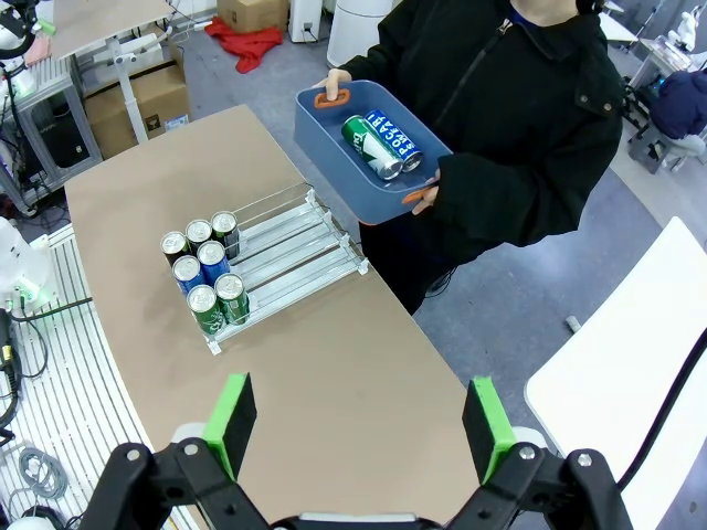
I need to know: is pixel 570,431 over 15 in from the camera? Yes.
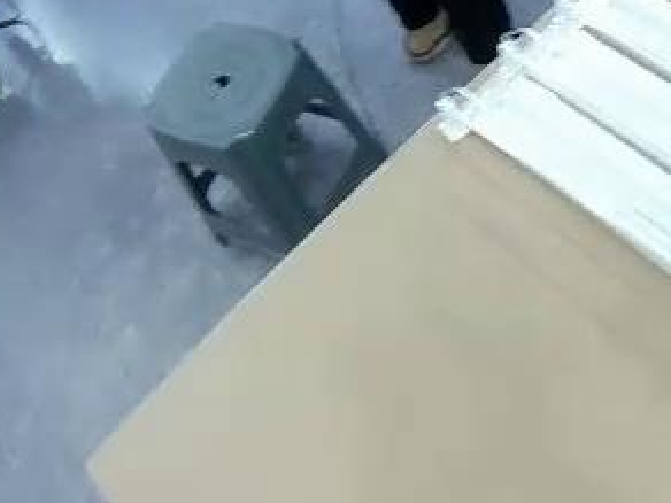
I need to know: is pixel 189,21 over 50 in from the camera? Yes.
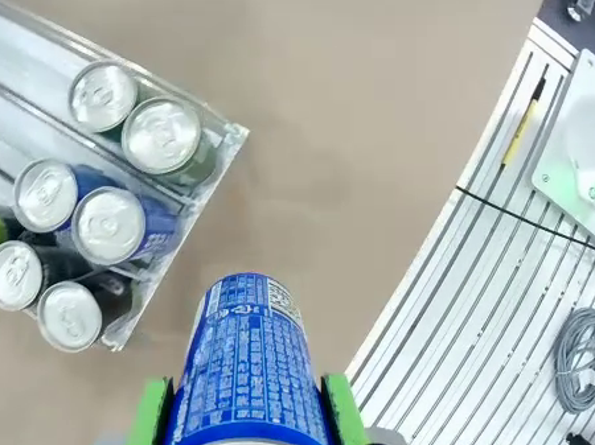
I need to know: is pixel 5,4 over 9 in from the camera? Yes.
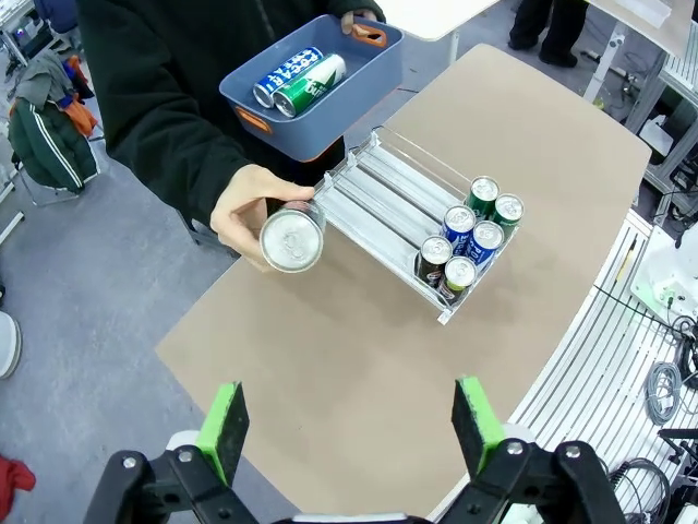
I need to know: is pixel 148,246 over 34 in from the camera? Yes.
